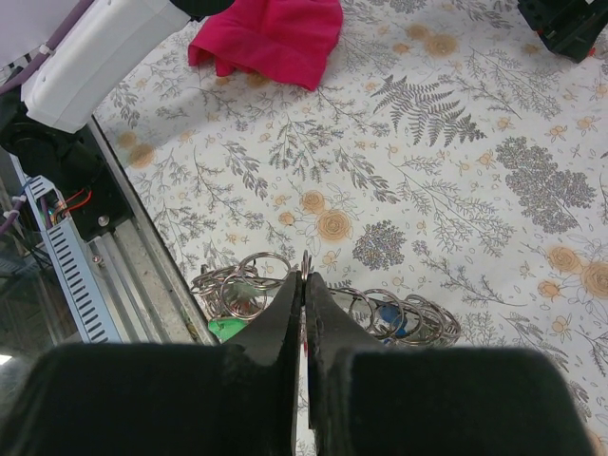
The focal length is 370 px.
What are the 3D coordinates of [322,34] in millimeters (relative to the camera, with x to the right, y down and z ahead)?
(21, -280, 523)

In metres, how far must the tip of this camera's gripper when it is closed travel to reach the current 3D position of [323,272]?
0.276

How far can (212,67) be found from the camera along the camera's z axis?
0.563 metres

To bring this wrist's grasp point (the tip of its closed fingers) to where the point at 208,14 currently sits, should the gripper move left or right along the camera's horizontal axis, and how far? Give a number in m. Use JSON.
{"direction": "left", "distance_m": 0.083}

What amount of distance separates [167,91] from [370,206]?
0.355 m

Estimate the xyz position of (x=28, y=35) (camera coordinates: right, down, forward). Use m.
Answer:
(-0.465, -0.327, 0.613)

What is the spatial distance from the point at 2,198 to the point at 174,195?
0.266 meters

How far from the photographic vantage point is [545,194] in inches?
16.70

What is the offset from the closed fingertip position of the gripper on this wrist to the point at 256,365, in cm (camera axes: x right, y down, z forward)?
(-0.5, -0.4, -10.8)

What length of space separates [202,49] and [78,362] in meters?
0.590

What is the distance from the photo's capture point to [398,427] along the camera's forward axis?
0.098ft

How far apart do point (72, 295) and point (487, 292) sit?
0.482 metres

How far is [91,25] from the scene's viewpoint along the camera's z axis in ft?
1.030

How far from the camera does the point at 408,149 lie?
0.468 meters

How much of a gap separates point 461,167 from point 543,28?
0.594 ft

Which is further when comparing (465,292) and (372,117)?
(372,117)

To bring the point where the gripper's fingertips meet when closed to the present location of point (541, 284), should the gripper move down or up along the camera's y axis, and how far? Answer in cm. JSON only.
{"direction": "down", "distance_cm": 3.7}

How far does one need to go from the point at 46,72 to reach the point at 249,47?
251 mm

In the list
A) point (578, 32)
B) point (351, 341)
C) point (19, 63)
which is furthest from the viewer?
point (19, 63)

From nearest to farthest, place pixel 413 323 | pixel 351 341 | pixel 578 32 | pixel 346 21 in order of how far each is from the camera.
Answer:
pixel 351 341 → pixel 413 323 → pixel 578 32 → pixel 346 21

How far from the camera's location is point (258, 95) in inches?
20.89

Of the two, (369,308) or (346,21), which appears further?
(346,21)

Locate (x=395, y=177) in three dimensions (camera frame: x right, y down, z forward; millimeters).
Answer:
(108, -68, 456)

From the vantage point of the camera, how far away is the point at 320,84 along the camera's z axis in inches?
20.65

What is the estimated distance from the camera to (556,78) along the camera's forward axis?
1.577 feet

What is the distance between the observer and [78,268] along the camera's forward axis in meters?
0.464

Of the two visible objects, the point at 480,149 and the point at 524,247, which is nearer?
the point at 524,247
